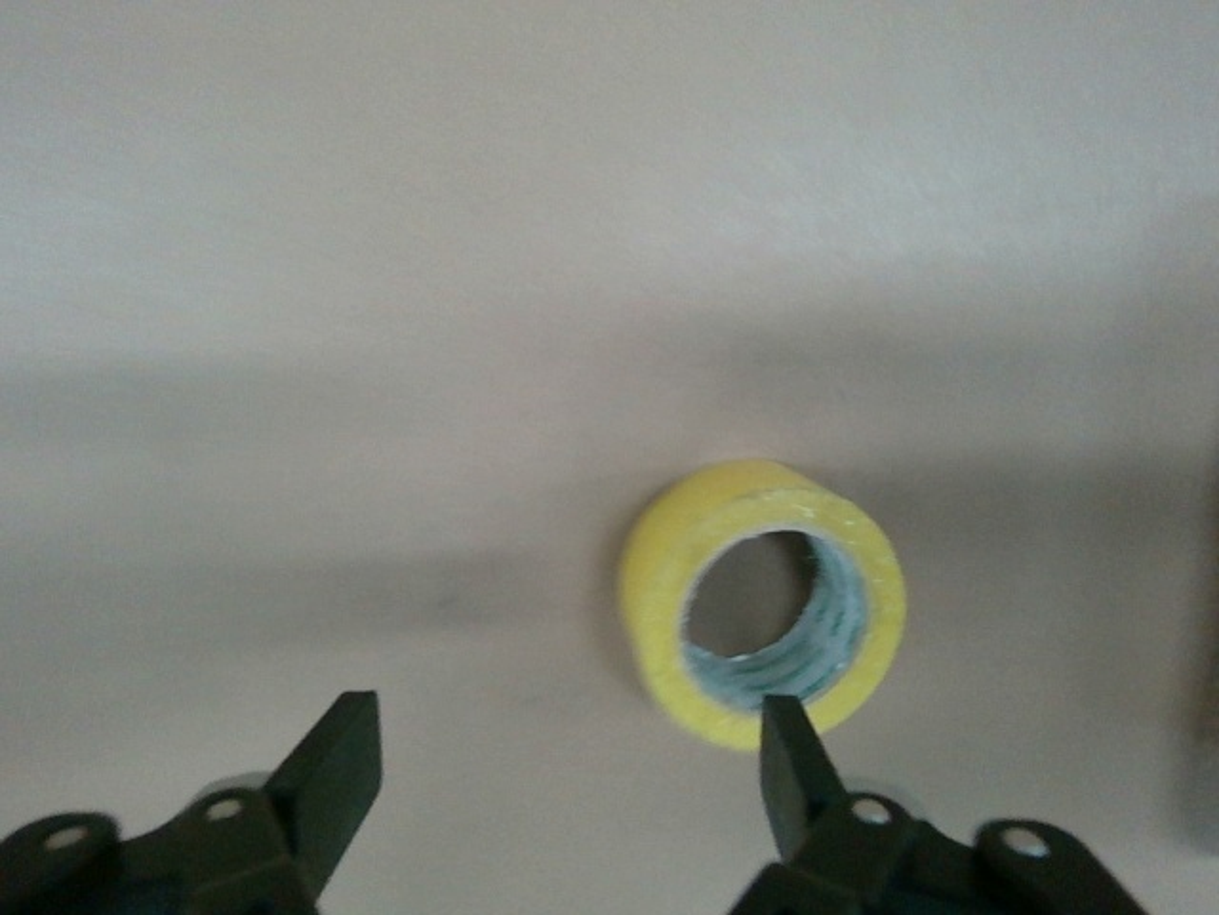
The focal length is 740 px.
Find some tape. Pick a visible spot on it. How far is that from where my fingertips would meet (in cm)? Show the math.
Where the fingertips would meet: pixel (569, 745), depth ≈ 16.4 cm
Tape: pixel (831, 658), depth ≈ 30.8 cm
Forward = object depth − fingertip depth = 30.8 − 16.4 = 14.4 cm
Right of the fingertips ≈ 10.1 cm
Down from the fingertips ≈ 1.8 cm
Straight-line distance = √(forward² + right² + down²) = √(14.4² + 10.1² + 1.8²) = 17.7 cm
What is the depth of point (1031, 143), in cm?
30.6
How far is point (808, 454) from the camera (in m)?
0.32
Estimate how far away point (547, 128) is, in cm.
27.8
